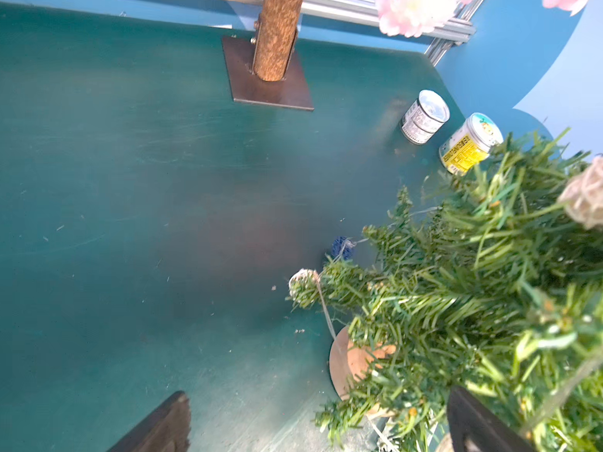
(1) How far away from the viewer does pixel 177,42 sit? In millimetres, please. A rough figure will do.
Solution: 438
(2) Which one is less deep in the scene, pixel 361,108 or pixel 201,84?
Solution: pixel 201,84
(3) From where this photo was taken, how far away is pixel 395,158? In millimetres, please. A rough figure will do.
Solution: 501
(4) From where this photo was taken, how far away is pixel 312,70? In millimetres, please. A rough figure will do.
Solution: 520
(5) which of pixel 601,326 and pixel 55,142 does the camera see from farther away
Solution: pixel 55,142
